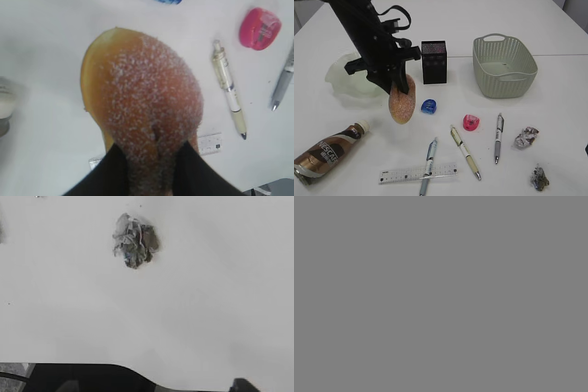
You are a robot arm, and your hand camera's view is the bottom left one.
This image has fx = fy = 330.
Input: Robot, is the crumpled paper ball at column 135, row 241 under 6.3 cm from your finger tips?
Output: no
